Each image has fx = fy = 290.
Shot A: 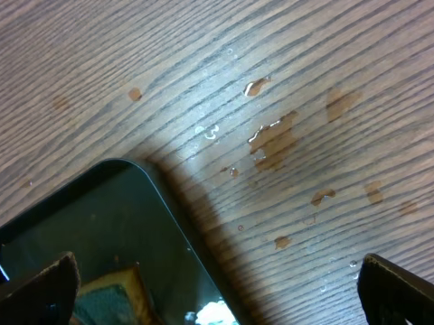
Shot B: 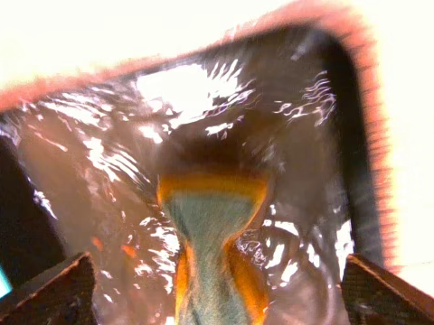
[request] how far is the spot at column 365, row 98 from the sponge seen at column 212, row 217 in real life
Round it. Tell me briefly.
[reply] Approximately 4 in.
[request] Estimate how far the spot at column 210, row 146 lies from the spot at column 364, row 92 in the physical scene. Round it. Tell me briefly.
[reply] I get 3 in.
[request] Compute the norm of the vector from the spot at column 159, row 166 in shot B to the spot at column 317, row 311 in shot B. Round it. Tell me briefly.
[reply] Roughly 6 in.
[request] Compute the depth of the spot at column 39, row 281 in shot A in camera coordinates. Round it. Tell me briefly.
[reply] That's 3 in.
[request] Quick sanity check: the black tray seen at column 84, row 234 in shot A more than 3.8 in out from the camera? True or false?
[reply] true
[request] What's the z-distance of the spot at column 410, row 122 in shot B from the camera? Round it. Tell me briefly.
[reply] That's 6 in.
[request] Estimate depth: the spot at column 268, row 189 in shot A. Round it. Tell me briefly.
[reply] It's about 9 in away.
